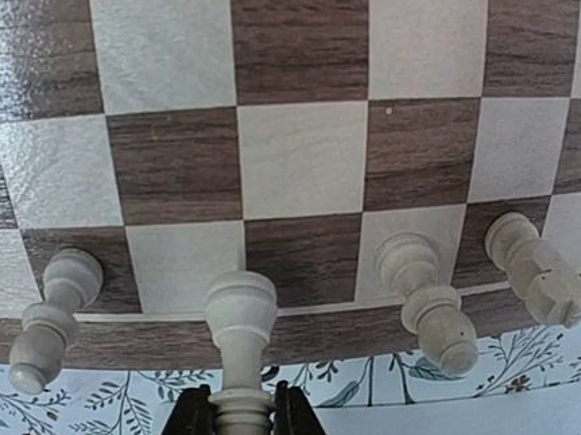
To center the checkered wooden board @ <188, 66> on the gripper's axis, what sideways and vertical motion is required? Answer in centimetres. It's 1.2cm to the left and 6.5cm up in the gripper's frame.
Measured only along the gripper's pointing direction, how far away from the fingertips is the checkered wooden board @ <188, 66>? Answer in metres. 0.038m from the fingertips.
